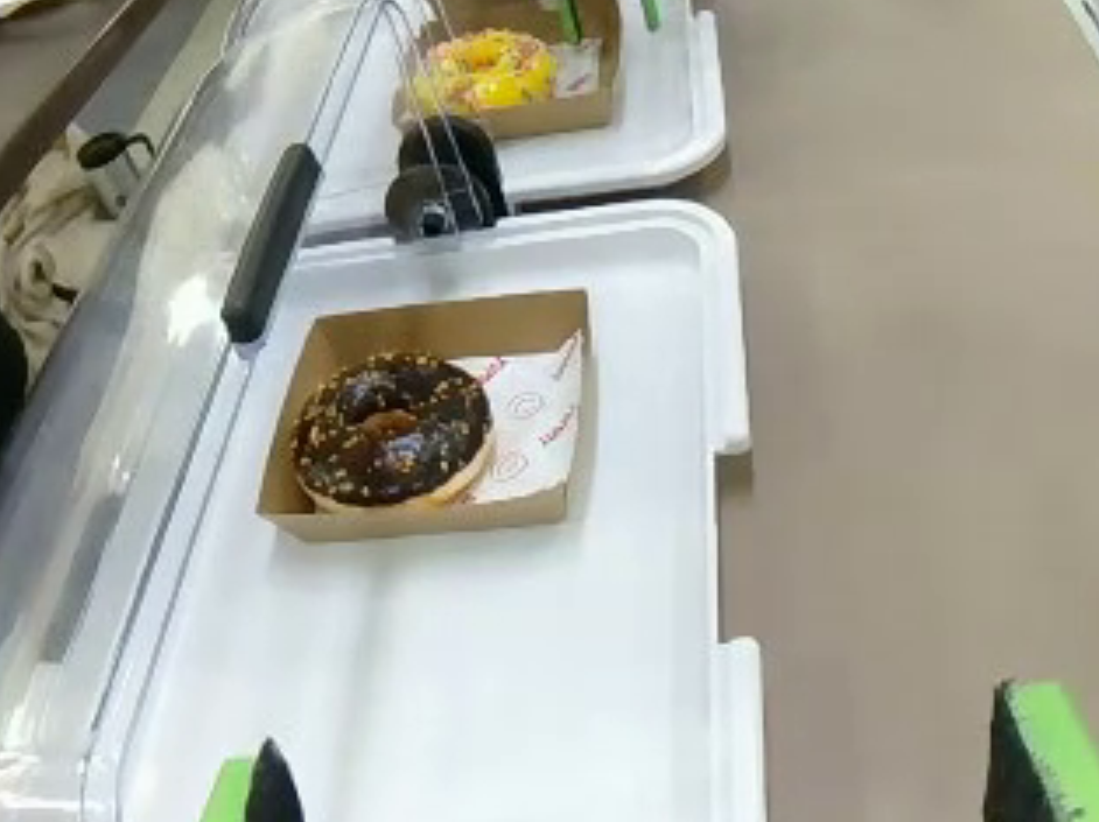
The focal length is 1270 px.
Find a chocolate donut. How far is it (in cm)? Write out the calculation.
Pixel: (393, 435)
Edge pixels: (294, 437), (493, 424)
Size in pixels = √((493 − 294)² + (437 − 424)²) = 199 px
Physical size ≈ 9.2 cm
Depth = focal length × physical size / size in pixels = 1270 × 9.2 / 199 = 58.7 cm
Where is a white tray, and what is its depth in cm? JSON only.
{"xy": [516, 715], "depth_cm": 47.7}
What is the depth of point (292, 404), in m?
0.60
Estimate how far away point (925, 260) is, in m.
0.62
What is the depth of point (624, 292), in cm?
63.8
